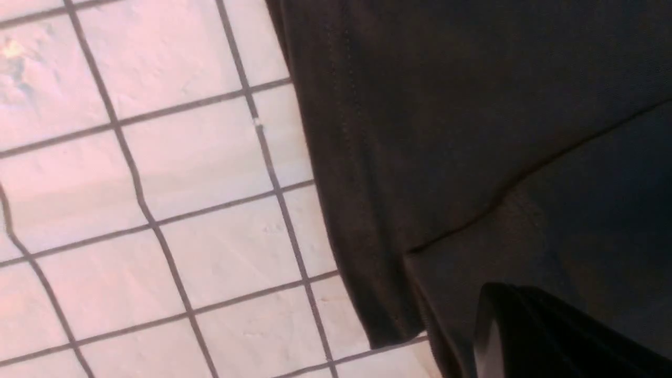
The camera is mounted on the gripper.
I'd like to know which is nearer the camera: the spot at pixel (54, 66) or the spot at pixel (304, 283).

the spot at pixel (54, 66)

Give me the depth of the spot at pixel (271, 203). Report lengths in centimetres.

18.1 cm

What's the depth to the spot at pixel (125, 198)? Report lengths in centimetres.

17.6 cm

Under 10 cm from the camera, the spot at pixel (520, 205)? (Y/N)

N

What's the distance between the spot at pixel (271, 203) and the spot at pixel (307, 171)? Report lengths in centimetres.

1.9 cm

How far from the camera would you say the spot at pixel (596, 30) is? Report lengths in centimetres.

17.2 cm

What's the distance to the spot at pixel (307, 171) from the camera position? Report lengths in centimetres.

17.9 cm

